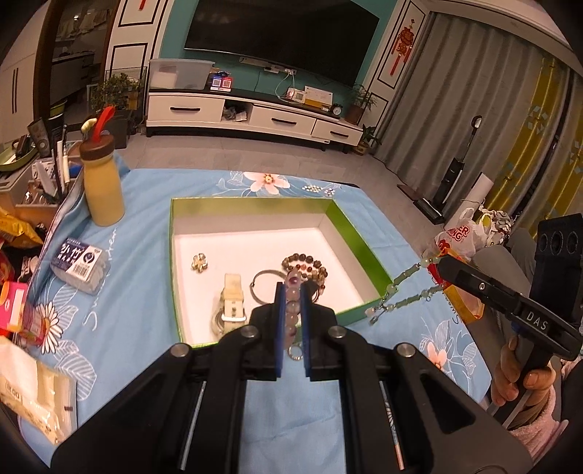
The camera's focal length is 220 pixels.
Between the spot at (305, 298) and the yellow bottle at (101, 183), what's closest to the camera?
the spot at (305, 298)

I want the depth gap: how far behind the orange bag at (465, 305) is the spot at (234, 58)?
87.8 centimeters

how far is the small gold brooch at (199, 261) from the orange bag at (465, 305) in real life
79.3 centimeters

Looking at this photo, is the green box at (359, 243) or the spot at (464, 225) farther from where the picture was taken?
the spot at (464, 225)

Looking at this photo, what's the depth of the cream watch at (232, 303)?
21.2 centimeters

